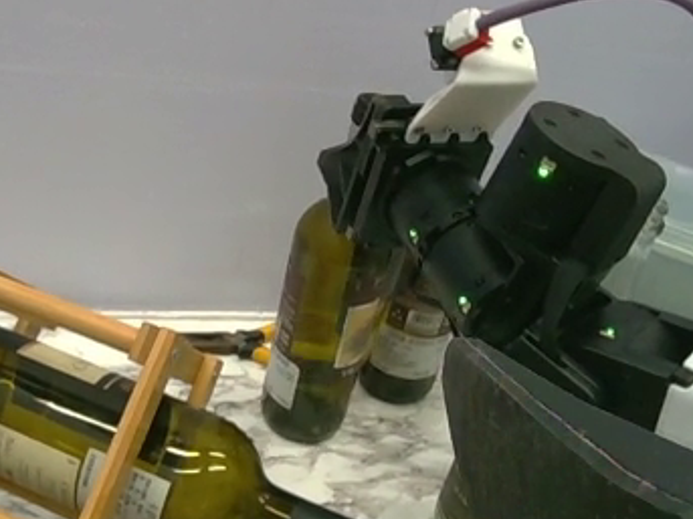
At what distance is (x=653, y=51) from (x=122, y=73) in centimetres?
49.9

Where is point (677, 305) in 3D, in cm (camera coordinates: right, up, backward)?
(26.1, -3.7, -66.5)

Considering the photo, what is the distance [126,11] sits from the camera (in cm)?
61.5

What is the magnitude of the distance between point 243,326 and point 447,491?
279 millimetres

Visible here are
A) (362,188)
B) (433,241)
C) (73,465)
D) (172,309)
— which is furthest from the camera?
(172,309)

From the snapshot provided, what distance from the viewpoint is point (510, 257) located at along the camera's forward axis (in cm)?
41.1

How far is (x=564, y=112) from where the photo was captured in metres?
0.405

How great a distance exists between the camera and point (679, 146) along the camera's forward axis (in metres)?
0.863

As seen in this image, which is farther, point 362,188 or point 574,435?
point 362,188

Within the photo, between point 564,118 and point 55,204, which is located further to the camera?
point 55,204

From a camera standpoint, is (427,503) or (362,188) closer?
(362,188)

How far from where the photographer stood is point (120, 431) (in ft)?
1.156

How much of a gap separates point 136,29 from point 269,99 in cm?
13.2

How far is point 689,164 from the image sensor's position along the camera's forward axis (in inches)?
34.55

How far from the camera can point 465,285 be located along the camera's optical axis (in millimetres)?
423

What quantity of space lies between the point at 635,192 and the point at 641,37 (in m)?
0.463

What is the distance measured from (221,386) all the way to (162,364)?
1.122 feet

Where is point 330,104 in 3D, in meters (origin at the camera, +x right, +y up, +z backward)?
(-0.016, 0.140, -0.715)

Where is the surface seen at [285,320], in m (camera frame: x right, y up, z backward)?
(-0.048, -0.047, -0.610)

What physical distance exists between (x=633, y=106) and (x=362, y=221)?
0.435 meters

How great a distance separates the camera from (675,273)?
657 mm

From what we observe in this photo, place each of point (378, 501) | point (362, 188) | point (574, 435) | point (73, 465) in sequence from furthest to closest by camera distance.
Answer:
point (378, 501)
point (362, 188)
point (73, 465)
point (574, 435)

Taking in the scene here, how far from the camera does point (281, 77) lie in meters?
0.688
